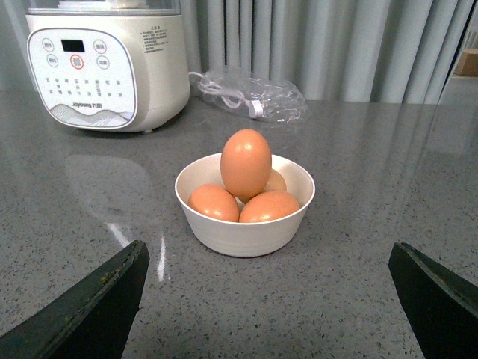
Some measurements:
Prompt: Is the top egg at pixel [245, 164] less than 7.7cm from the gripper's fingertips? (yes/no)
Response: No

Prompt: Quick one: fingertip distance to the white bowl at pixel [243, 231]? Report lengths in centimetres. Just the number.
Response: 11

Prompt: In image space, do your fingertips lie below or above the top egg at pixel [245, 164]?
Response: Below

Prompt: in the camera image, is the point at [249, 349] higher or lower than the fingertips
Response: Lower

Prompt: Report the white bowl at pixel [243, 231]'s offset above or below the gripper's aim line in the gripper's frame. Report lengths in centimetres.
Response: down: 7

